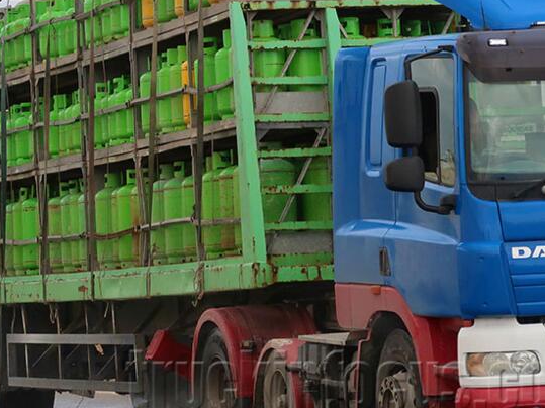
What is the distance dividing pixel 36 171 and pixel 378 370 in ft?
23.2

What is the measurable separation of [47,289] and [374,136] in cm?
642

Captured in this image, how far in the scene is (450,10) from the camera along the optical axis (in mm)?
14525

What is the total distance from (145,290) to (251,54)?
115 inches

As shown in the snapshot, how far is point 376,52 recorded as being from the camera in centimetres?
1335

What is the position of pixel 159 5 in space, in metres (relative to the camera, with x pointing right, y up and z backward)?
(-0.90, 1.57, -16.39)

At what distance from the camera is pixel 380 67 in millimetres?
13258

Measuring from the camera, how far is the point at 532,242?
11742 millimetres

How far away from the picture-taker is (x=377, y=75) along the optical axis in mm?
13298

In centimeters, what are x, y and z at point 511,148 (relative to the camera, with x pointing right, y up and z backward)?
(138, 32, -1188)

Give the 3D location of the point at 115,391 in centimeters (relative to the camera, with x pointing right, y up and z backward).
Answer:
(-136, -163, -1798)

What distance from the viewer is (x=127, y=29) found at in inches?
674

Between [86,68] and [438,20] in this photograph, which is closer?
[438,20]

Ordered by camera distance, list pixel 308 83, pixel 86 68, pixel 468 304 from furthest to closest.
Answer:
pixel 86 68, pixel 308 83, pixel 468 304

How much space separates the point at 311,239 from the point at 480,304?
3.03 metres

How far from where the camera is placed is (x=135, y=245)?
56.2ft

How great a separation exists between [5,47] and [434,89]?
8647 millimetres

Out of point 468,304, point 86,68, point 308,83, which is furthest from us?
point 86,68

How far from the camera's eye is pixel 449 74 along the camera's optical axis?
1217 centimetres

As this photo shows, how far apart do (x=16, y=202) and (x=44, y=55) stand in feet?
5.43

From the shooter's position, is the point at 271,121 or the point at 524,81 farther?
the point at 271,121

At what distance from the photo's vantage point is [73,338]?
733 inches
